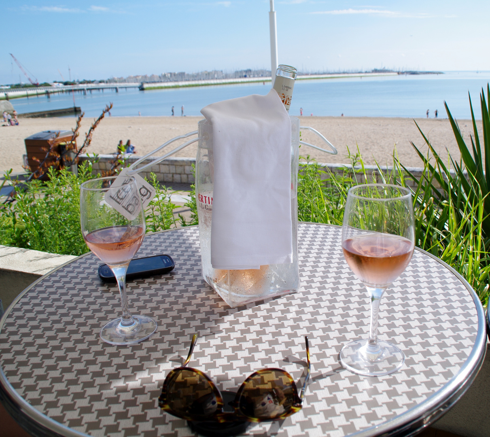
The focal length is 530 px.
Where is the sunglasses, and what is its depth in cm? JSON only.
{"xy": [246, 401], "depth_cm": 49.7}
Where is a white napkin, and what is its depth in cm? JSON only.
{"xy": [251, 182], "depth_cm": 61.0}
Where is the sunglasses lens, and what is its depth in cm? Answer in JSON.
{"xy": [267, 395], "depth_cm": 50.1}
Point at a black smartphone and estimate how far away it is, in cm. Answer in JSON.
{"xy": [141, 268], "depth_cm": 76.9}
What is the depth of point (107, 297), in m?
0.71
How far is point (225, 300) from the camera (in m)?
0.68
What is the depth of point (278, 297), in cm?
69.9
